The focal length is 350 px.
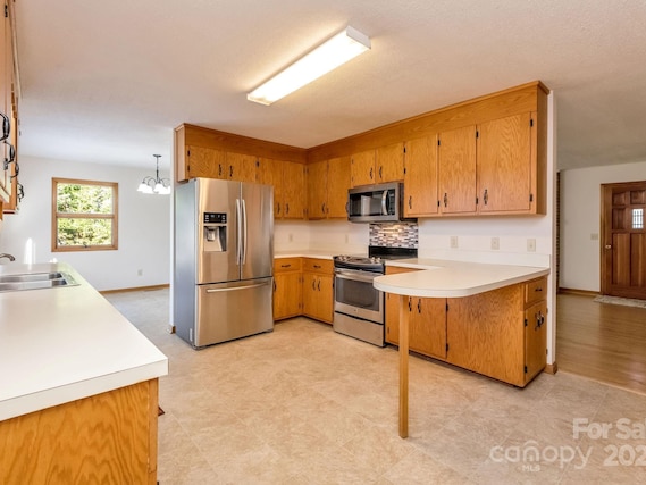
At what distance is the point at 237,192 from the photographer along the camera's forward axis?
3.64 metres

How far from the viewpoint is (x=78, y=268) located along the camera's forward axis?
5.94m

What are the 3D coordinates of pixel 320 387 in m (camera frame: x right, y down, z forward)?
(-0.02, 1.10, 2.61)

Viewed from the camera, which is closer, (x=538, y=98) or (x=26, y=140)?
(x=538, y=98)

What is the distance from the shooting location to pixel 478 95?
113 inches

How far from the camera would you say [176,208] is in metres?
3.85

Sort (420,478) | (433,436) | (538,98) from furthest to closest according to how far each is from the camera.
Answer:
(538,98)
(433,436)
(420,478)

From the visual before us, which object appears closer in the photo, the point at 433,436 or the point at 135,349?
the point at 135,349

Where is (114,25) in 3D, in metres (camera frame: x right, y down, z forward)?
(-1.18, -1.22, 1.96)

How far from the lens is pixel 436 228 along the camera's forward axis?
3638mm

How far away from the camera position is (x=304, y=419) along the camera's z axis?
2.19 meters

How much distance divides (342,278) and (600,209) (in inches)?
200

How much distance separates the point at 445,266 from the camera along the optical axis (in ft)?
9.73

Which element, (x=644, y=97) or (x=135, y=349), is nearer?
(x=135, y=349)

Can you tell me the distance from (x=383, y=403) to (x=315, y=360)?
0.93m

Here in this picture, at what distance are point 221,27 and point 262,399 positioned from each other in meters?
2.38

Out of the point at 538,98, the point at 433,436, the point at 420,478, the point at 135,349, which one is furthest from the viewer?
the point at 538,98

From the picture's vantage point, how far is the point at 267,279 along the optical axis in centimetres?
394

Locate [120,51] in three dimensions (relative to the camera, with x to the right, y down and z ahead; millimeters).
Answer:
(-1301, -1229, 2238)

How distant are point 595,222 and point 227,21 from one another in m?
6.71

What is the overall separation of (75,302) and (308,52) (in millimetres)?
1905

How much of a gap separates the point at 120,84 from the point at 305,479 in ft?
9.89

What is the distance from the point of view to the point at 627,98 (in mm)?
2895
